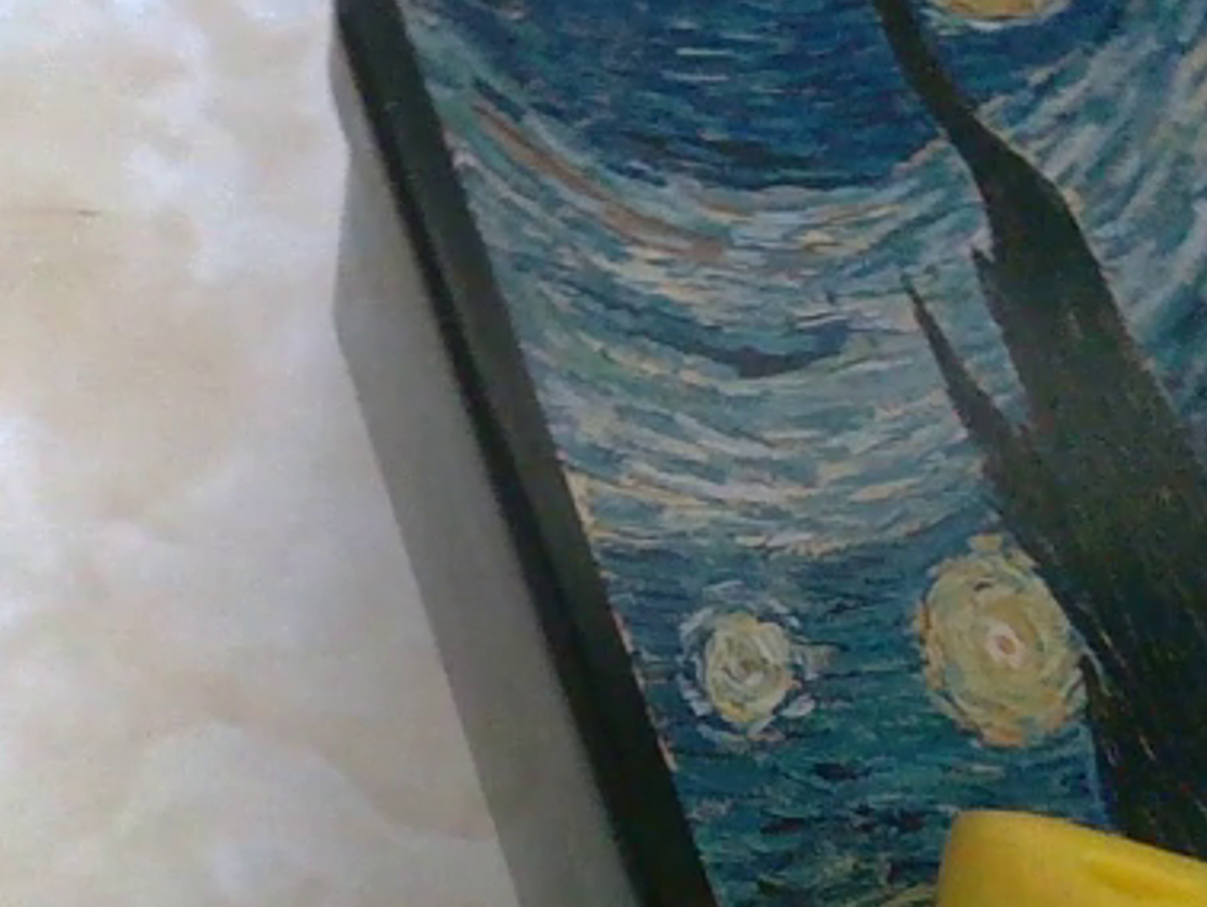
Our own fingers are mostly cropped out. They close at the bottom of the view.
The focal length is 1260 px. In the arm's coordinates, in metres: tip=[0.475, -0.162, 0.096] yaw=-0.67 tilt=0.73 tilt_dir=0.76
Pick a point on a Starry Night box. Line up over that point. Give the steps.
Starry Night box: pixel (905, 250)
Where the gripper would land: (351, 826)
Error right in the image ≈ 0.039 m
Error up in the image ≈ 0.050 m
Image right, in the arm's axes = (cos(yaw), sin(yaw)) = (cos(-0.67), sin(-0.67)) = (0.784, -0.621)
Image up, in the arm's axes = (-sin(yaw), cos(yaw)) = (0.621, 0.784)
Move = error right × image right + error up × image up = 0.039 × (0.784, -0.621) + 0.050 × (0.621, 0.784) = (0.062, 0.015) m
Target = tip + move = (0.475, -0.162) + (0.062, 0.015) = (0.537, -0.147) m
Distance to move = √(0.062² + 0.015²) = 0.064 m
Lined up before moving (within 0.02 m)? 0.064 ≥ 0.02, so no
